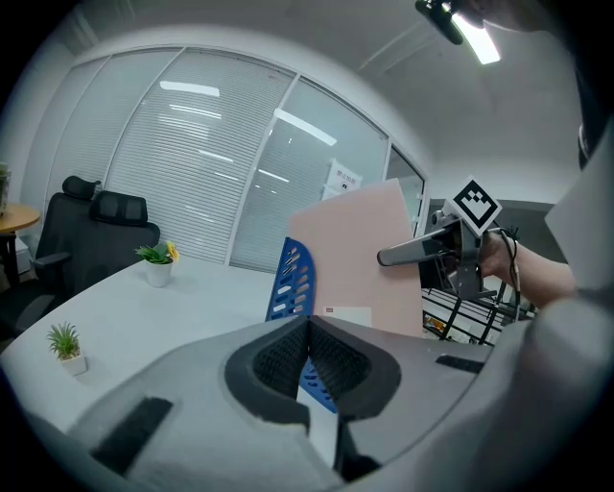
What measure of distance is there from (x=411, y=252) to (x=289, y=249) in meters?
0.222

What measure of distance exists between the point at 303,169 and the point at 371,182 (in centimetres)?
69.4

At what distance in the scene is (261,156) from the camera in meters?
0.869

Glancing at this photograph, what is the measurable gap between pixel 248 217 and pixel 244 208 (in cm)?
7.1

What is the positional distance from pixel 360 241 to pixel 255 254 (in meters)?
0.869

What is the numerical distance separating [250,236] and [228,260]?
0.711 feet

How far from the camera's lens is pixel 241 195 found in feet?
2.827

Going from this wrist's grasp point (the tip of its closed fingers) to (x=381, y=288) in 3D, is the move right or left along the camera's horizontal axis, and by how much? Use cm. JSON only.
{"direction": "right", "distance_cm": 10.5}

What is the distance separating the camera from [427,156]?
1.627 meters

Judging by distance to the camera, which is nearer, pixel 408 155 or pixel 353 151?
pixel 353 151

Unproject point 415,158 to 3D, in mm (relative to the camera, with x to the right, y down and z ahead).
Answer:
(1458, -1184, 1513)

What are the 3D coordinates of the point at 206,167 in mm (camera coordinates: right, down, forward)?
(-641, -495, 744)

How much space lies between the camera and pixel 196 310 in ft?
1.256

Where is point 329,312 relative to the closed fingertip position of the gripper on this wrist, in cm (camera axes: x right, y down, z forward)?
(2.9, 6.2, 12.5)

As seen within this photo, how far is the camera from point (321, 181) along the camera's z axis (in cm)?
106.5

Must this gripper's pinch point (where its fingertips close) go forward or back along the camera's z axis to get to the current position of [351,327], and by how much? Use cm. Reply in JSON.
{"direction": "back", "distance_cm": 2.1}

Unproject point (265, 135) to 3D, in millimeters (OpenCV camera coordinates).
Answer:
(-295, -765, 838)

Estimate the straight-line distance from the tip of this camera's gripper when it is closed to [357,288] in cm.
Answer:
13.2

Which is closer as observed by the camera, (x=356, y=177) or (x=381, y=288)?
(x=381, y=288)

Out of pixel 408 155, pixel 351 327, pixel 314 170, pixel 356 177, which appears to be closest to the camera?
pixel 351 327

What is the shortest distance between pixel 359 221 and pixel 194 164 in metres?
1.049

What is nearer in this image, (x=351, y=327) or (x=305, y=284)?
(x=351, y=327)

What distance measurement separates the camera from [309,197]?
1.050 metres

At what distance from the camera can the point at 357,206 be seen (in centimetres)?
23.2

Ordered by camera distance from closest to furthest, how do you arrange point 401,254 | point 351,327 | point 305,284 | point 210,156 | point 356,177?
point 351,327 → point 401,254 → point 305,284 → point 210,156 → point 356,177

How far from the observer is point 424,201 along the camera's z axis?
170.0 centimetres

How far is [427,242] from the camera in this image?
0.157m
